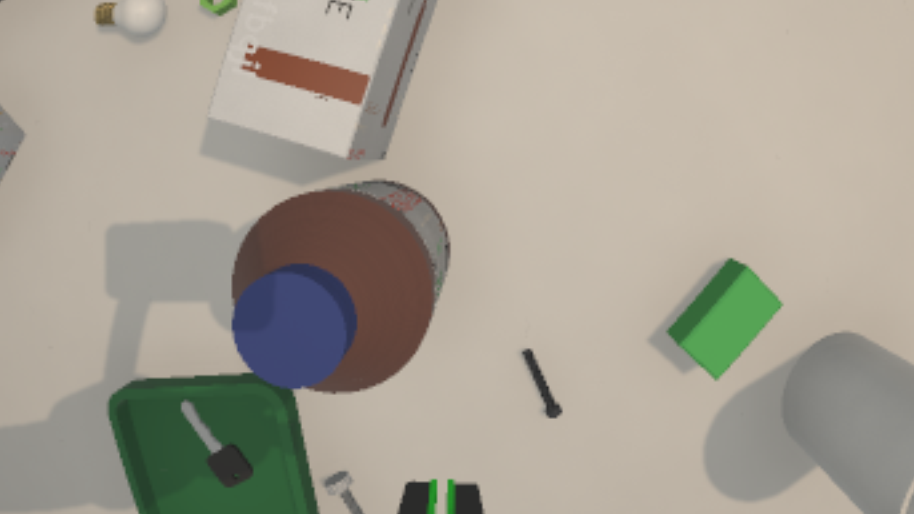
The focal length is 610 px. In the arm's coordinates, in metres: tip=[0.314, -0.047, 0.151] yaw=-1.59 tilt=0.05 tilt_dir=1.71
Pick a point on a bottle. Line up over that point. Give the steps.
Bottle: at (315, 307)
Spot straight below the gripper: (467, 306)
Error right in the image: about -0.034 m
Error up in the image: about 0.031 m
Image right, in the arm's axes = (cos(yaw), sin(yaw)) = (cos(-1.59), sin(-1.59)) = (-0.019, -1.000)
Image up, in the arm's axes = (-sin(yaw), cos(yaw)) = (1.000, -0.019)
Move = error right * image right + error up * image up = -0.034 * (-0.019, -1.000) + 0.031 * (1.000, -0.019) = (0.032, 0.033) m
New position = tip + move = (0.314, -0.047) + (0.032, 0.033) = (0.346, -0.014) m
Distance to move = sqrt(0.032^2 + 0.033^2) = 0.046 m
Lined up already (within 0.02 m)? 0.046 >= 0.02, so no
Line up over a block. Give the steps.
Block: at (726, 318)
Spot straight below the gripper: (467, 306)
Error right in the image: about 0.115 m
Error up in the image: about 0.005 m
Image right, in the arm's axes = (cos(yaw), sin(yaw)) = (cos(-1.59), sin(-1.59)) = (-0.019, -1.000)
Image up, in the arm's axes = (-sin(yaw), cos(yaw)) = (1.000, -0.019)
Move = error right * image right + error up * image up = 0.115 * (-0.019, -1.000) + 0.005 * (1.000, -0.019) = (0.003, -0.115) m
New position = tip + move = (0.314, -0.047) + (0.003, -0.115) = (0.317, -0.162) m
Distance to move = sqrt(0.003^2 + (-0.115)^2) = 0.115 m
Lined up already (within 0.02 m)? 0.115 >= 0.02, so no
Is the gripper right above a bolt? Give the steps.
Bolt: at (542, 384)
Spot straight below the gripper: (467, 306)
Error right in the image: about 0.037 m
Error up in the image: about -0.034 m
Image right, in the arm's axes = (cos(yaw), sin(yaw)) = (cos(-1.59), sin(-1.59)) = (-0.019, -1.000)
Image up, in the arm's axes = (-sin(yaw), cos(yaw)) = (1.000, -0.019)
Move = error right * image right + error up * image up = 0.037 * (-0.019, -1.000) + (-0.034) * (1.000, -0.019) = (-0.035, -0.036) m
New position = tip + move = (0.314, -0.047) + (-0.035, -0.036) = (0.279, -0.083) m
Distance to move = sqrt((-0.035)^2 + (-0.036)^2) = 0.050 m
Lined up (within 0.02 m)? 0.050 >= 0.02, so no
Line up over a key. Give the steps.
Key: at (219, 456)
Spot straight below the gripper: (467, 306)
Error right in the image: about -0.126 m
Error up in the image: about -0.085 m
Image right, in the arm's axes = (cos(yaw), sin(yaw)) = (cos(-1.59), sin(-1.59)) = (-0.019, -1.000)
Image up, in the arm's axes = (-sin(yaw), cos(yaw)) = (1.000, -0.019)
Move = error right * image right + error up * image up = -0.126 * (-0.019, -1.000) + (-0.085) * (1.000, -0.019) = (-0.083, 0.128) m
New position = tip + move = (0.314, -0.047) + (-0.083, 0.128) = (0.231, 0.081) m
Distance to move = sqrt((-0.083)^2 + 0.128^2) = 0.153 m
Lined up already (within 0.02 m)? 0.153 >= 0.02, so no
